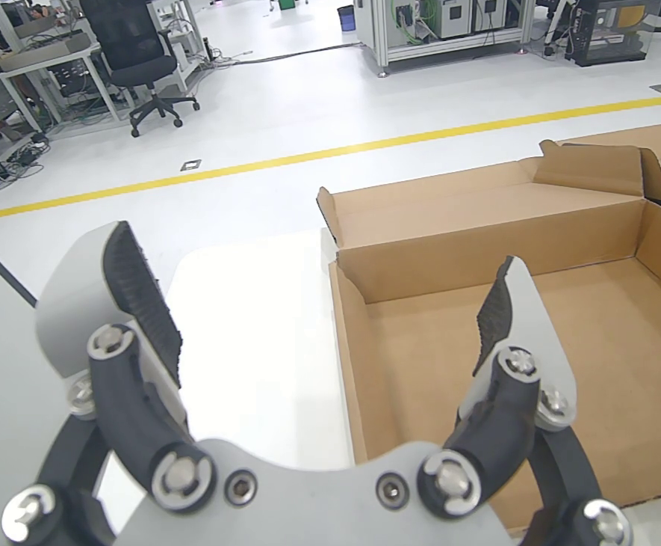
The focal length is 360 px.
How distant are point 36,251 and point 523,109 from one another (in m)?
2.899

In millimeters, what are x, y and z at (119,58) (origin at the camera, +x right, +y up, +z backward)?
(-1647, 1664, -2516)

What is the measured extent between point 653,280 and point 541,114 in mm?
2119

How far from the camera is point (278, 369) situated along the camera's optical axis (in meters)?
0.350

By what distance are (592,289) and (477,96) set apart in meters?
2.369

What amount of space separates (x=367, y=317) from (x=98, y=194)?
238.2 centimetres

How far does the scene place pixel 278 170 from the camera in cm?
198.2

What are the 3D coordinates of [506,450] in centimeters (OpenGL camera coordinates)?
(3.3, -3.3, -7.0)

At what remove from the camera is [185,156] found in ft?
7.567

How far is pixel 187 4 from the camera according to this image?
3.536 m

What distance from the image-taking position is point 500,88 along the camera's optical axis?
2.315m

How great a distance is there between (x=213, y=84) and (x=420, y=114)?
2.184 m

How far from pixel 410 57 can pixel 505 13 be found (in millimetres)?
793

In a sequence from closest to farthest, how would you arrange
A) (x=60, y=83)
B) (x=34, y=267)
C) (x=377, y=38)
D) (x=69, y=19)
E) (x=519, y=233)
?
(x=519, y=233) < (x=34, y=267) < (x=377, y=38) < (x=69, y=19) < (x=60, y=83)

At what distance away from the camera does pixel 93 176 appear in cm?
232.0

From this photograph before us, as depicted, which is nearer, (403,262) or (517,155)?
(403,262)

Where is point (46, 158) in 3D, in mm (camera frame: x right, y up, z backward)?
(-2350, 936, -2700)

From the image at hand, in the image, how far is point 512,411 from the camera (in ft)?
0.249

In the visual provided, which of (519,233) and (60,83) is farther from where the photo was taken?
(60,83)

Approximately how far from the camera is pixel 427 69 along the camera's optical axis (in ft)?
8.875

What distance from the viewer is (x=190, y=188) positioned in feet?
6.540

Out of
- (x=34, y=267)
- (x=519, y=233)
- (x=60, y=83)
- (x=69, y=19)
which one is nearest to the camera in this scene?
(x=519, y=233)
